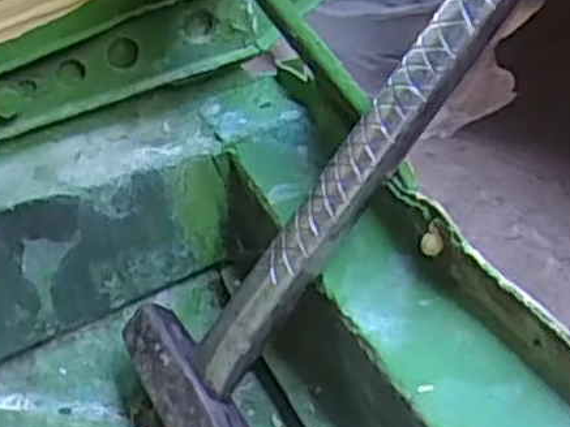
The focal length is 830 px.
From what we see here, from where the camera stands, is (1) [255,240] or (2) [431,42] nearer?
(2) [431,42]

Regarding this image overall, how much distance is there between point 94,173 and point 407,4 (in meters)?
1.506

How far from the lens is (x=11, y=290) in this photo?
0.349m

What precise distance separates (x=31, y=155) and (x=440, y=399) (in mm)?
200

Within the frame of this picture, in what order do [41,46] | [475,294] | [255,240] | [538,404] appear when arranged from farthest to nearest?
[255,240]
[41,46]
[475,294]
[538,404]

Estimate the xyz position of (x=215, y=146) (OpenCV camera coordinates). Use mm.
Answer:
(-30, -29, 365)

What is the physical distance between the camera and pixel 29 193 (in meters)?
0.338

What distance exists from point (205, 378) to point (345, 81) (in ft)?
0.407

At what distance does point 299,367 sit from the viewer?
349 mm

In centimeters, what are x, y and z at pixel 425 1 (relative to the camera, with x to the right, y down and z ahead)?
(29.3, -44.4, 176.2)

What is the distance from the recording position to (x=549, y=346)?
0.866 ft

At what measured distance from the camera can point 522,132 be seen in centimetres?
156.9

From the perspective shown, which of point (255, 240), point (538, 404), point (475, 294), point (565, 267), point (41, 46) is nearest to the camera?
point (538, 404)

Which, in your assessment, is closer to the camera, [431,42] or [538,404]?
[538,404]

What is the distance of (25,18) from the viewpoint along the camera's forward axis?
338 millimetres

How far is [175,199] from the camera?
36.6 centimetres

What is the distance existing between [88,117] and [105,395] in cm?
12.4

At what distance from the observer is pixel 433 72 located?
11.61 inches

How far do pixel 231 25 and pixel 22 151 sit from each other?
0.111 meters

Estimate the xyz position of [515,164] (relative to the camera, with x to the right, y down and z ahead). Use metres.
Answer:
(0.408, -0.091, 1.562)

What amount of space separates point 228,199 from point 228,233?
0.071ft

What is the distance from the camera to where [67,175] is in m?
0.349

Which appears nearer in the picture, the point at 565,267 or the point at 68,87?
the point at 68,87
